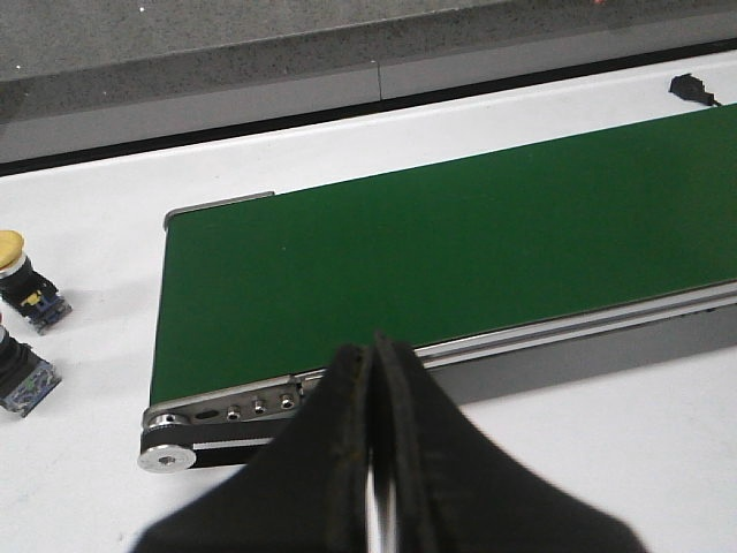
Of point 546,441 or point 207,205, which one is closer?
point 546,441

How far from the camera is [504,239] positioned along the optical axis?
0.352 meters

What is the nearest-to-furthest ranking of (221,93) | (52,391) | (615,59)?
(52,391), (221,93), (615,59)

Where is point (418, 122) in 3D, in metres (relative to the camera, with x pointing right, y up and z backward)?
(0.049, 0.128, -0.564)

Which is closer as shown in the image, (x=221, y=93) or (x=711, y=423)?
(x=711, y=423)

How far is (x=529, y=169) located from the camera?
0.394 metres

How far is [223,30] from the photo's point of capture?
0.527 m

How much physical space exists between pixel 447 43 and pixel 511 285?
30.6 cm

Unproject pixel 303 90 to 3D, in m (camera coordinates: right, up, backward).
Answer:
(-0.065, 0.158, -0.559)

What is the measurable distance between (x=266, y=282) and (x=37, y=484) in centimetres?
18.4

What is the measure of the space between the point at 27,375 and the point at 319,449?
36.9 cm

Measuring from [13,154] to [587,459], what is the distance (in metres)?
0.578

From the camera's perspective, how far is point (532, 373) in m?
0.361

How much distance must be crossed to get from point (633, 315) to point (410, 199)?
15.5 cm

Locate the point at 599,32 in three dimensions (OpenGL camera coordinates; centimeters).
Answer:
(22.6, 21.4, -55.9)

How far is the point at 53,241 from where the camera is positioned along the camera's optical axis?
1.628 ft

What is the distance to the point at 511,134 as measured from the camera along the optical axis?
1.757 ft

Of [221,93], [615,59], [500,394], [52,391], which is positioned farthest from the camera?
[615,59]

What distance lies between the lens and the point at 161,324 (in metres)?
0.334

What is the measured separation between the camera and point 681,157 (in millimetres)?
387

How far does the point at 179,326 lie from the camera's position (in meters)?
0.331

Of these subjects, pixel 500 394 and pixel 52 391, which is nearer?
pixel 500 394

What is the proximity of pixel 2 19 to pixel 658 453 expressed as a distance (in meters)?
0.713
